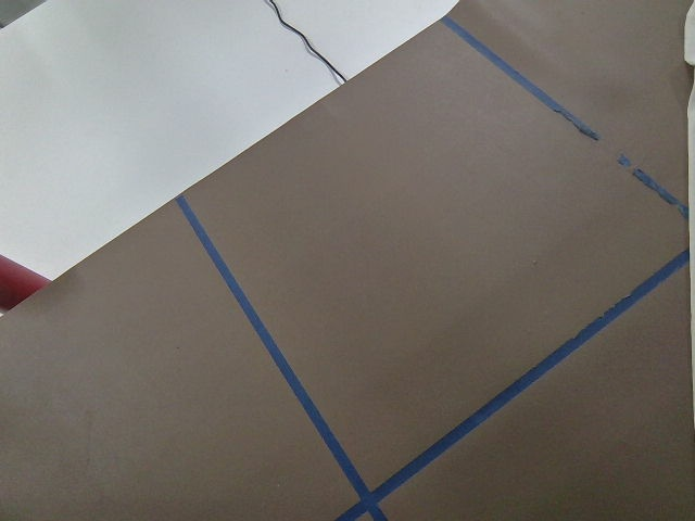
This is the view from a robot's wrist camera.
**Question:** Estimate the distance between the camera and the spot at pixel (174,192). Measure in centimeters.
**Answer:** Roughly 74.0 centimeters

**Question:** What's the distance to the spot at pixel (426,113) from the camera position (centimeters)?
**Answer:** Roughly 58.5 centimeters

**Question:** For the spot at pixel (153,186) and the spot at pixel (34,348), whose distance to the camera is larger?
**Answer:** The spot at pixel (153,186)

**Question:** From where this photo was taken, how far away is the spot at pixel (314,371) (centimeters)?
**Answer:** Roughly 48.6 centimeters

